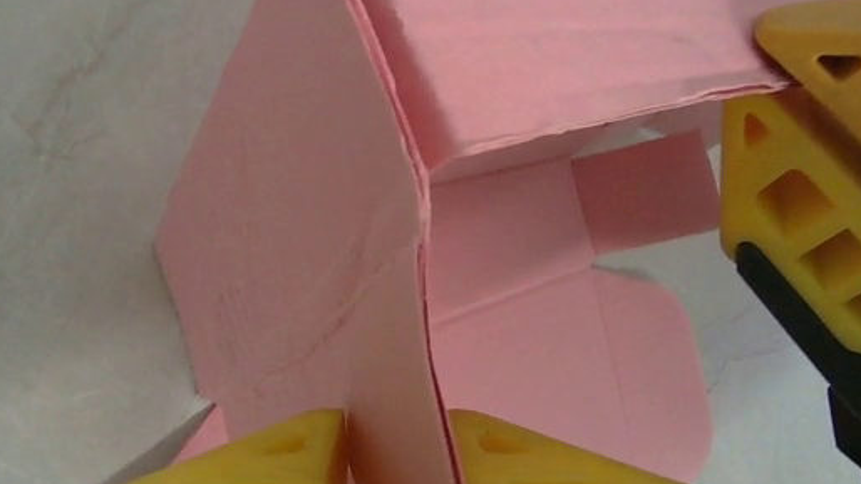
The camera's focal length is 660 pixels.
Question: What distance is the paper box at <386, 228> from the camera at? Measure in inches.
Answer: 3 inches

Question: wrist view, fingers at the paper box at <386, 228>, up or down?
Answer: up

